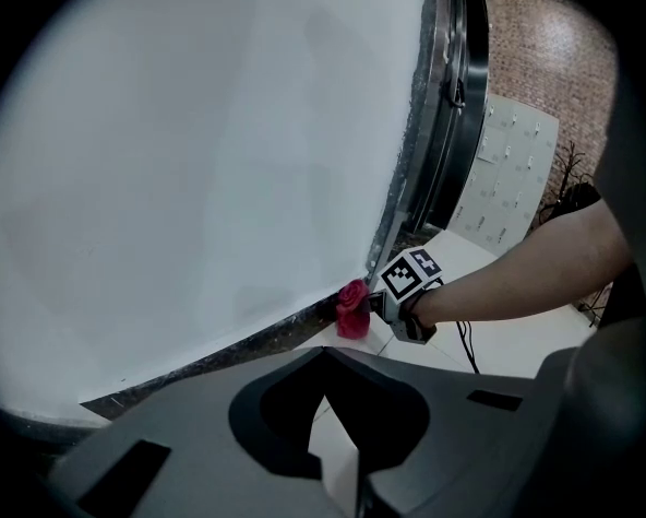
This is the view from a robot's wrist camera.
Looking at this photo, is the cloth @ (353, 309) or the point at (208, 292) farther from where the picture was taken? cloth @ (353, 309)
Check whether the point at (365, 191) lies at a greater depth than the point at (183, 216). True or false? true
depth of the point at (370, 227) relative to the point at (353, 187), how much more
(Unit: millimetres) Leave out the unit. 99
